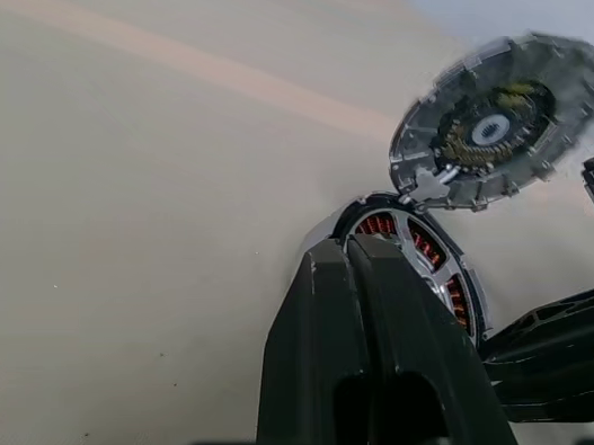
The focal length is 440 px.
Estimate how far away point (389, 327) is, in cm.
6.5
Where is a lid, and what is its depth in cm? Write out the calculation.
Pixel: (510, 108)
Edges: (418, 207), (574, 39)
Size in the image = √((574 − 418)² + (207 − 39)²) = 229 px
Physical size ≈ 8.1 cm
Depth = focal length × physical size ÷ size in the image = 440 × 8.1 ÷ 229 = 15.6 cm
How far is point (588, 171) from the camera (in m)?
0.17
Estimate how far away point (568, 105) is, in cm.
15.9
